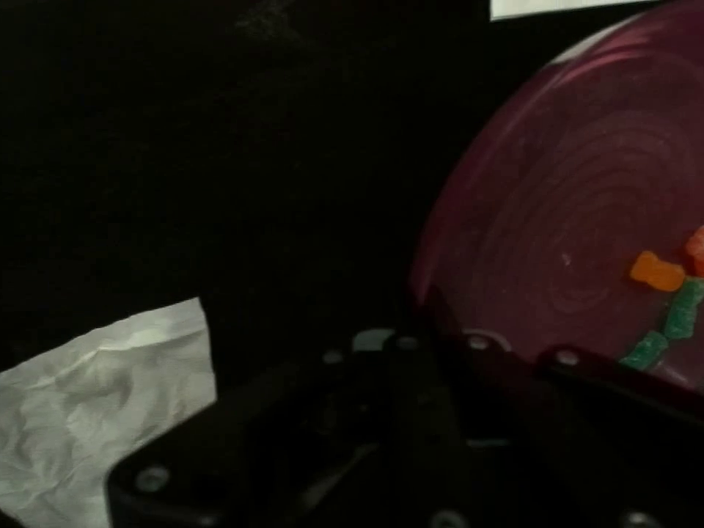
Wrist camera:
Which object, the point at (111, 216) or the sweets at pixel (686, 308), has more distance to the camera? point at (111, 216)
